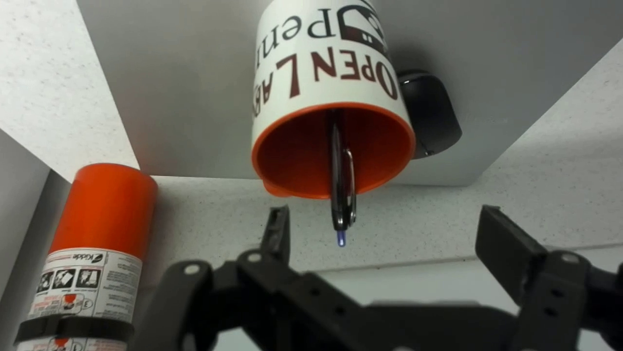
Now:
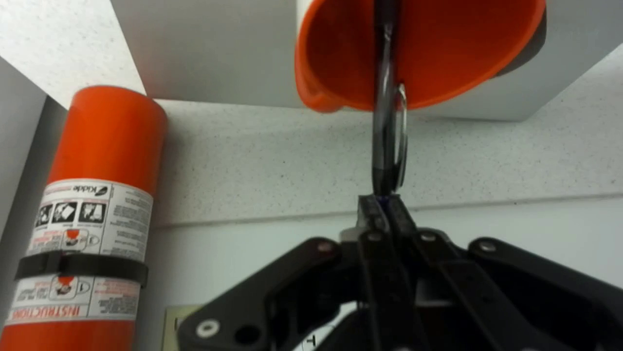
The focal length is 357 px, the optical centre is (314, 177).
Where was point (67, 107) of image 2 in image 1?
[71, 182]
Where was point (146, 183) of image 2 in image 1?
[137, 249]
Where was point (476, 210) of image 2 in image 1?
[430, 266]
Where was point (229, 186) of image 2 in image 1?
[212, 249]
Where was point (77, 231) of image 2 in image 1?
[74, 295]
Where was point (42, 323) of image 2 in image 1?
out of view
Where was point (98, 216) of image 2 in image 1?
[93, 281]
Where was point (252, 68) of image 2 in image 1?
[231, 151]
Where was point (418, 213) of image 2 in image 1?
[379, 270]
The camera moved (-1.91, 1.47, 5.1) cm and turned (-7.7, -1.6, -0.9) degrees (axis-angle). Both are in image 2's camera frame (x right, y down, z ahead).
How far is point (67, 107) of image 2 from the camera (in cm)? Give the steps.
Same point in image 1: (71, 182)
Lens distortion: small
Without the rotation = (71, 182) rotated by (7.7, 1.6, 0.9) degrees = (84, 130)
Shift in y = 130 − 107 = 23 px
Pixels from centre = 130 − 177 = -47 px
Depth = (focal length × move down − pixels from centre × move ahead) ÷ shift = (357 × 1.47 − (-47) × 5.1) ÷ 23 = (524.79 − (-239.7)) ÷ 23 = 764.49 ÷ 23 = 33.2 cm
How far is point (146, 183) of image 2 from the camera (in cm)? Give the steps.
Same point in image 1: (137, 249)
Lens distortion: small
Without the rotation = (137, 249) rotated by (7.7, 1.6, 0.9) degrees = (151, 197)
Shift in y = 197 − 183 = 14 px
Pixels from centre = 197 − 177 = 20 px
Depth = (focal length × move down − pixels from centre × move ahead) ÷ shift = (357 × 1.47 − 20 × 5.1) ÷ 14 = (524.79 − 102) ÷ 14 = 422.79 ÷ 14 = 30.2 cm
